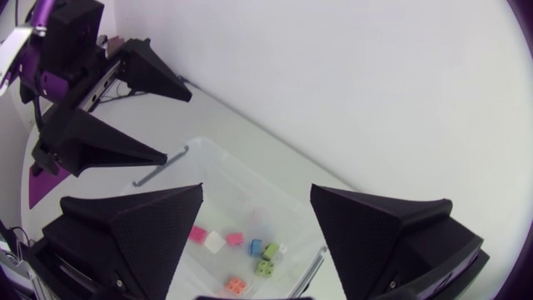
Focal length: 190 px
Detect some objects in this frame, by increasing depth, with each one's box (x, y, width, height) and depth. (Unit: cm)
orange toy block: [225, 278, 22, 18], 27.3 cm
green toy block: [256, 259, 18, 19], 30.3 cm
green toy block: [262, 243, 17, 18], 32.0 cm
blue toy block: [248, 239, 14, 18], 33.0 cm
pink toy block: [226, 232, 18, 14], 33.9 cm
pink toy block: [188, 226, 19, 18], 34.2 cm
clear plastic bin: [122, 138, 202, 160], 34.7 cm
white toy block: [203, 231, 23, 22], 35.5 cm

